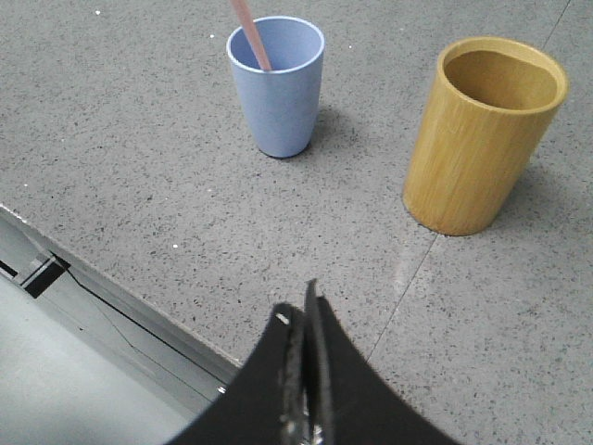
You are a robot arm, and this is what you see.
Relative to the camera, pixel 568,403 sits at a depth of 297 millimeters.
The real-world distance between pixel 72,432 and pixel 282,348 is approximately 1262 millimeters.
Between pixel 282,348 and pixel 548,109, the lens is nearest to pixel 282,348.
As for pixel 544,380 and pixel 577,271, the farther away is pixel 577,271.
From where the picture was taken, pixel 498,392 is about 301 millimeters away.
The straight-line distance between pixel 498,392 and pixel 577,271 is 123 millimeters.
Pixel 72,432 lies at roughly 1114 millimeters from the camera.
